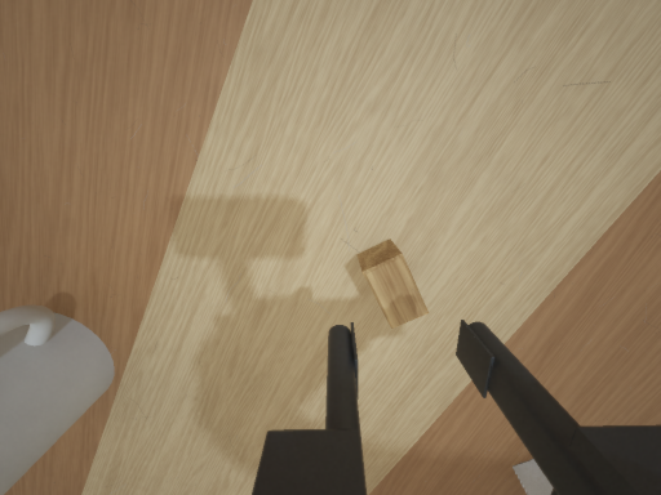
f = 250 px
Operator: What distance is the block at pixel (391,284) from the camera at (centimetres)? Round it. Tell me briefly.
Robot: 13 cm, roughly.
Operator: Can you tell how far the surface at (455,406) is from the camera (centimetres)? Round it. Answer in a sentence.
Robot: That's 20 cm.
Operator: Depth of the surface at (620,90) from the viewer (centimetres)? Round it. Tell me briefly.
Robot: Approximately 13 cm.
Operator: How far into the scene is the surface at (411,334), counting from the camera (centimetres)? Round it. Tell me briefly.
Robot: 17 cm.
Operator: Order the surface at (58,426) and the surface at (449,57) by distance to the camera: which is closest? Answer in a sentence.
Robot: The nearer one is the surface at (449,57).
Operator: So how far away from us is the surface at (136,333) in this picture (centimetres)? Round it. Tell me briefly.
Robot: 17 cm.
Operator: What distance is the surface at (244,343) from the camera at (centimetres)? Round it. Answer in a sentence.
Robot: That's 17 cm.
Operator: How distant is the surface at (455,406) from the block at pixel (391,284) (centimetres)? Round it. Tell me briefly.
Robot: Looks like 14 cm.
